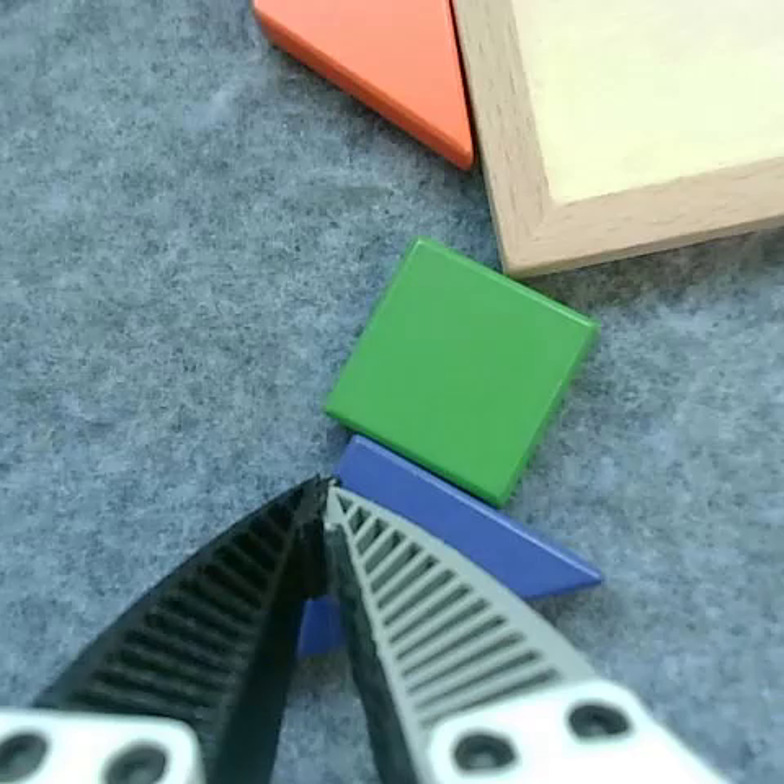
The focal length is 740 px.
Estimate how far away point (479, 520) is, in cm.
12.2
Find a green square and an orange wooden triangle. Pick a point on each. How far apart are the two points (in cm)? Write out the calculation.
Green square: at (458, 371), depth: about 12.5 cm
Orange wooden triangle: at (389, 53), depth: about 13.1 cm
Gap in the image plane: about 5.8 cm
Depth gap = 13.1 - 12.5 = 0.6 cm
Total distance = sqrt(gap in the image plane^2 + depth gap^2) = sqrt(5.8^2 + 0.6^2) = 5.8 cm
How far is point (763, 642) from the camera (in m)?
0.125
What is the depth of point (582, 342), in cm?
12.4
